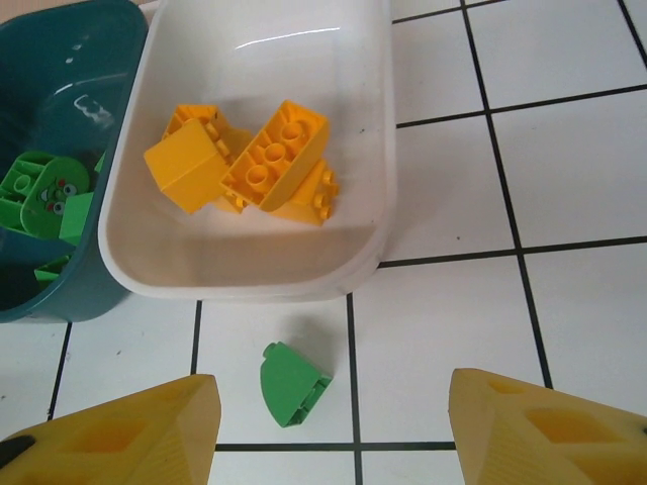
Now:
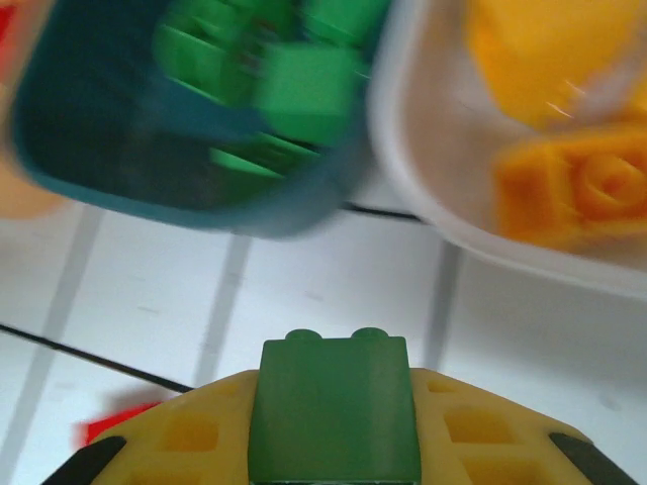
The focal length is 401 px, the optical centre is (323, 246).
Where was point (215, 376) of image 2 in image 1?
hidden
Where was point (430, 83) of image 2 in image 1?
[156, 203]
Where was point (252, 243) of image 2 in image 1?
[71, 327]
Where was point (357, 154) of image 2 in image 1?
[98, 255]
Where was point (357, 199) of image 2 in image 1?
hidden
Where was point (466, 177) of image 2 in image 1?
[201, 252]
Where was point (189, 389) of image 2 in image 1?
hidden
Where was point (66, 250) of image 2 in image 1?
out of view
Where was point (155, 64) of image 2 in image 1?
out of view
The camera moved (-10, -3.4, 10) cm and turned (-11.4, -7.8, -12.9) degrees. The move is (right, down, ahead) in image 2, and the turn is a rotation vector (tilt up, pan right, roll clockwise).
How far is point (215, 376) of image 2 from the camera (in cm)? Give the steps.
Match in image 1: hidden, so can't triangulate
Estimated depth: about 18.7 cm
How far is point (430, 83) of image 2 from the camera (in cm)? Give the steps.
Match in image 1: (156, 203)
Lens distortion: small
Corrected for the turn = (156, 203) rotated by (11.4, 7.8, 12.9) degrees = (233, 93)
Disparity in x = 233 - 430 = -197 px
Pixels from centre = 233 - 323 = -90 px
Depth = (focal length * move right - pixels from centre * move ahead) / disparity = (401 * (-10) - (-90) * 10) / (-197) = (-4010 - (-900)) / (-197) = -3110 / (-197) = 15.8 cm
